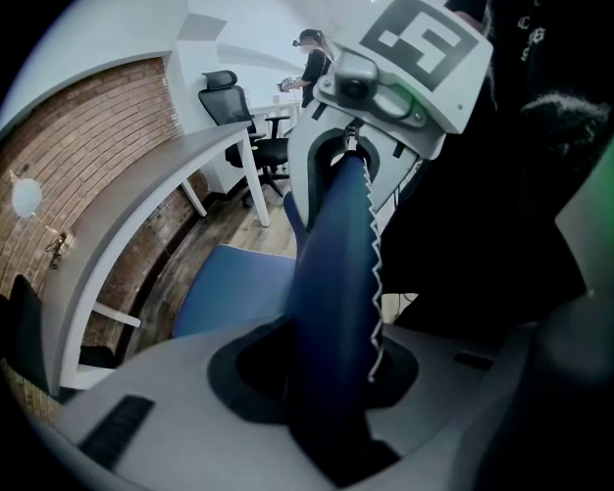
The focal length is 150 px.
pixel (281,187) depth (from camera): 1434 millimeters.
pixel (248,116) depth (from camera): 1002 millimeters.
pixel (268,238) depth (from camera): 1074 millimeters.
